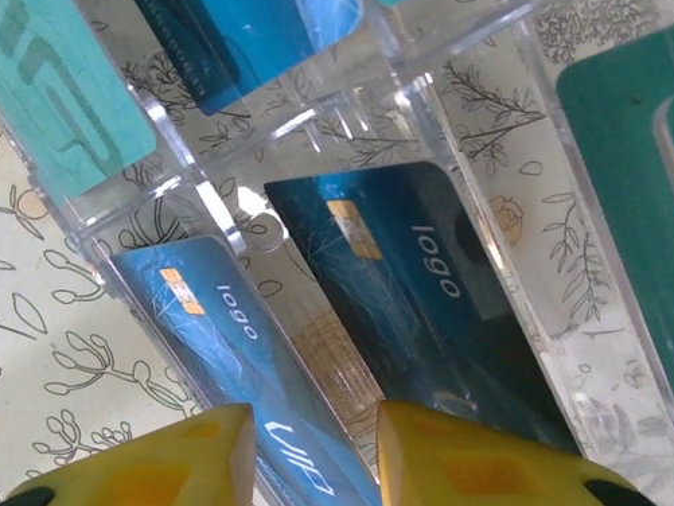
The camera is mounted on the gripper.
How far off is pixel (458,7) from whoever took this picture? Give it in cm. 12.8 centimeters
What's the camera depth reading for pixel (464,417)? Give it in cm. 8.7 centimeters
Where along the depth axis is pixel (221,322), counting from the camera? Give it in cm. 9.8 centimeters
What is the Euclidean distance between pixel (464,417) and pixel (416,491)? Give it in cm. 2.4 centimeters
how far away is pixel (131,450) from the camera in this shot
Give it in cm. 7.3 centimeters
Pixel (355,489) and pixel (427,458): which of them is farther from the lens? pixel (355,489)
